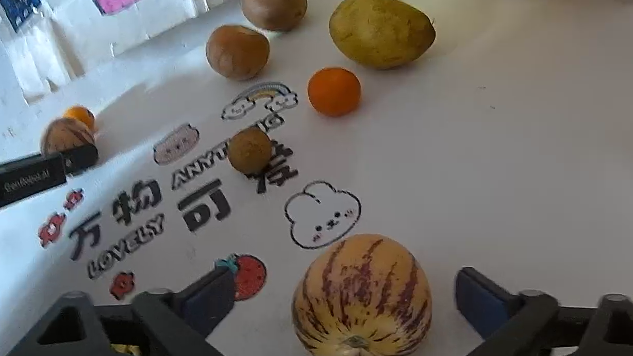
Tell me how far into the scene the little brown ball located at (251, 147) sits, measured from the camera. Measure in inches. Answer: The little brown ball located at (251, 147) sits about 8.6 inches away.
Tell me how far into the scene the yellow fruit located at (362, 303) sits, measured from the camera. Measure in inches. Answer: The yellow fruit located at (362, 303) sits about 4.8 inches away.
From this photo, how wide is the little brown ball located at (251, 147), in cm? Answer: Around 2.7 centimeters across.
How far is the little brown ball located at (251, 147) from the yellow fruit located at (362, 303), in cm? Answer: It comes to 12.8 centimeters.
